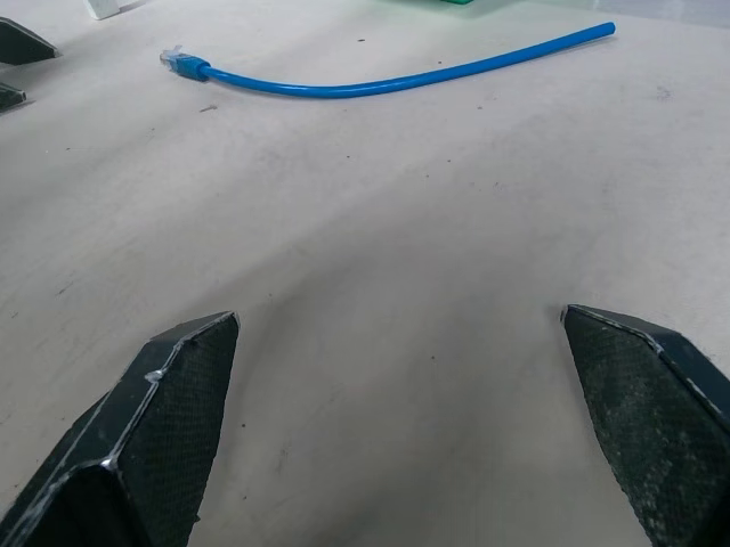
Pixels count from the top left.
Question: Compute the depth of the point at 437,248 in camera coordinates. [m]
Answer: 0.125 metres from the camera.

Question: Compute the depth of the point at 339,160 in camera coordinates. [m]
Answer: 0.159 metres from the camera.

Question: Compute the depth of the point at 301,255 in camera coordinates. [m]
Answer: 0.129 metres from the camera.

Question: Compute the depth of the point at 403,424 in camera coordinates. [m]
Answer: 0.094 metres from the camera.

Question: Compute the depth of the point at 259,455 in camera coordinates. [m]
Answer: 0.093 metres from the camera.

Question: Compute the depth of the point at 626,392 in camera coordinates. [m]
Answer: 0.076 metres from the camera.

